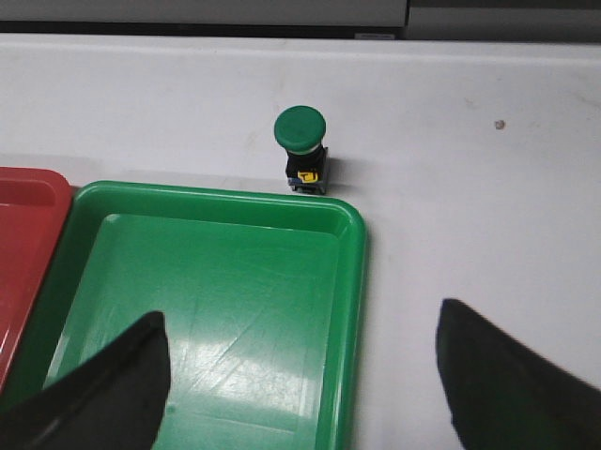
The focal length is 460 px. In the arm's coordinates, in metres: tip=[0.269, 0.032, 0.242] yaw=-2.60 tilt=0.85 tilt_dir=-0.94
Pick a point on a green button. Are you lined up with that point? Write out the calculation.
Green button: at (302, 151)
Spot straight below the gripper: (344, 412)
Error right in the picture ≈ -0.017 m
Error up in the picture ≈ 0.169 m
Picture right, in the arm's axes = (cos(yaw), sin(yaw)) = (cos(-2.60), sin(-2.60)) = (-0.857, -0.516)
Picture up, in the arm's axes = (-sin(yaw), cos(yaw)) = (0.516, -0.857)
Move = error right × picture right + error up × picture up = -0.017 × (-0.857, -0.516) + 0.169 × (0.516, -0.857) = (0.102, -0.136) m
Target = tip + move = (0.269, 0.032) + (0.102, -0.136) = (0.371, -0.104) m
Length of the move = √(0.102² + (-0.136)²) = 0.170 m
Lined up (within 0.02 m)? 0.170 ≥ 0.02, so no
